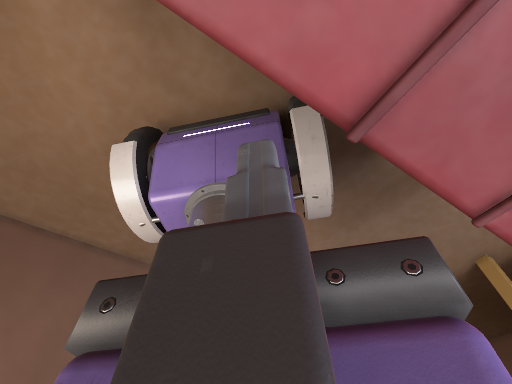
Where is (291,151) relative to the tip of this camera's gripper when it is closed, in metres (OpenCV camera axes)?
(0.096, -0.095, 0.596)

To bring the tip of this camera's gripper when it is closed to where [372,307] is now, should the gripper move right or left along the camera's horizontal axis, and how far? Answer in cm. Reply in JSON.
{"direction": "right", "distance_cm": 2.3}

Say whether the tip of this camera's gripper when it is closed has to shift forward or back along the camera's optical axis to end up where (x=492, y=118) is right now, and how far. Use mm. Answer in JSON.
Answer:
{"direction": "forward", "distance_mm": 32}

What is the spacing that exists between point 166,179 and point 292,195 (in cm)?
30.7

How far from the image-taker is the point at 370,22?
15.2cm

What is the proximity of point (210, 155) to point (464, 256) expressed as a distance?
1.44m

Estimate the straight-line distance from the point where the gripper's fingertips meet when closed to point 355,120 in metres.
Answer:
0.08

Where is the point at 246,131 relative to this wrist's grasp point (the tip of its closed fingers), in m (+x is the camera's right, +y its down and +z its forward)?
(-0.027, -0.136, 0.535)

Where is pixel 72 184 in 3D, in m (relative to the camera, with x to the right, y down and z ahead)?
(-0.723, -0.030, 1.073)

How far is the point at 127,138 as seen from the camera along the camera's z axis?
73.4cm

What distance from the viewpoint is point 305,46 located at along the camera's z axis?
6.26 inches

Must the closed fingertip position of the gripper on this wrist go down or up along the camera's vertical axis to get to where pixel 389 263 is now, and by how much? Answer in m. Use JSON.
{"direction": "down", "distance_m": 0.035}

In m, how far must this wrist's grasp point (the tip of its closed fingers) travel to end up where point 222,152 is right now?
0.53

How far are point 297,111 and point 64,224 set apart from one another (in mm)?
1160

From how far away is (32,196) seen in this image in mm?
1109

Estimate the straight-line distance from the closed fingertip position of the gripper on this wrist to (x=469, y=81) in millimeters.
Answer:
144

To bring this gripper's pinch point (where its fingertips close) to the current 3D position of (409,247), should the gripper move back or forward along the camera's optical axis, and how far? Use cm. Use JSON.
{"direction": "back", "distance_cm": 8.9}

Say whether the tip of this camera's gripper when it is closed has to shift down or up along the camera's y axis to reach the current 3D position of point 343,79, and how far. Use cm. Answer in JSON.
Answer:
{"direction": "up", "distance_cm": 5.3}

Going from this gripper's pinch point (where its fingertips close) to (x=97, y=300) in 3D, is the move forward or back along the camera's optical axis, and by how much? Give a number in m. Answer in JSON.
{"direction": "back", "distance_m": 0.081}

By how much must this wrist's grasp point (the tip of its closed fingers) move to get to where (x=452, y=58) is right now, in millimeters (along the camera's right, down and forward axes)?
(116, -63, 7)
